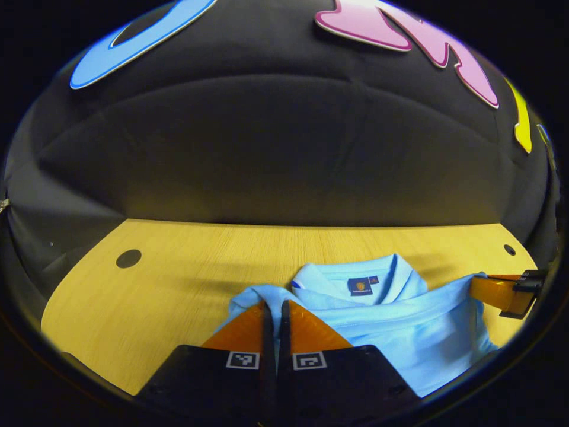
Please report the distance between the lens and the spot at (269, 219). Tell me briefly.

Depth: 302 mm.

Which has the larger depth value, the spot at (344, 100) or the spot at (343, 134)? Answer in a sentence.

It would be the spot at (343, 134).

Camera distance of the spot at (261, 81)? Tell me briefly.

148 mm from the camera.

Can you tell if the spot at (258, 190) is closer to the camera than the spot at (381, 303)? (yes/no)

No.

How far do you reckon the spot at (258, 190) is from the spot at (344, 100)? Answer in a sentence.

It's about 173 mm.

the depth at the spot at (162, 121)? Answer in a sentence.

I'd say 169 mm.

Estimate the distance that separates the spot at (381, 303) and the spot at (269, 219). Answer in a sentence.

I'd say 215 mm.

